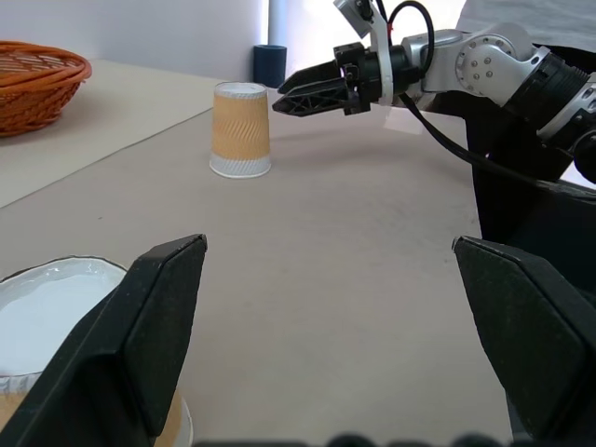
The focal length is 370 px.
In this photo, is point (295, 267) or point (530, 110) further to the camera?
point (530, 110)

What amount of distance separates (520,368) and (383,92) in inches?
13.72

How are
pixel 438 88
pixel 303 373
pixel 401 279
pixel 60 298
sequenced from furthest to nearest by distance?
pixel 438 88 > pixel 401 279 > pixel 303 373 > pixel 60 298

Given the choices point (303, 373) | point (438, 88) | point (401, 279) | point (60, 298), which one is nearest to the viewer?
point (60, 298)

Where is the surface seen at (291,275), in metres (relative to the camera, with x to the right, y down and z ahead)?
(-0.006, 0.036, 0.261)

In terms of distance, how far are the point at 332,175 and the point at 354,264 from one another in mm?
150

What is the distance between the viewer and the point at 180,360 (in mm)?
81

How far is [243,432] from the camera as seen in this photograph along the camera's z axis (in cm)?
16.6

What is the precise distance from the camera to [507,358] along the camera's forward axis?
7.8 centimetres

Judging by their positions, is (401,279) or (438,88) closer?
(401,279)

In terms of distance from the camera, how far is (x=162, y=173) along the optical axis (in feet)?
1.234

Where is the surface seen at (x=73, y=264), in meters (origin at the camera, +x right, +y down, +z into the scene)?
(-0.083, 0.015, 0.133)

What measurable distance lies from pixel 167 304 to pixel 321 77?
35.5cm

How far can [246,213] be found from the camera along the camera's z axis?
0.324 meters

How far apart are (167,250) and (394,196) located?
317 mm

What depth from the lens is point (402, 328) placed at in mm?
227

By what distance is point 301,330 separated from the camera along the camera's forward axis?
22.0cm

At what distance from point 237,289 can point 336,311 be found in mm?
67

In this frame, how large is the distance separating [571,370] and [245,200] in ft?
0.990

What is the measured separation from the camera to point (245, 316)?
0.740ft

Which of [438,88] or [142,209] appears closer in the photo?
[142,209]

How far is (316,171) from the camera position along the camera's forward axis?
405 millimetres

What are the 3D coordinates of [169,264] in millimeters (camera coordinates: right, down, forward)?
(-27, 8, 77)
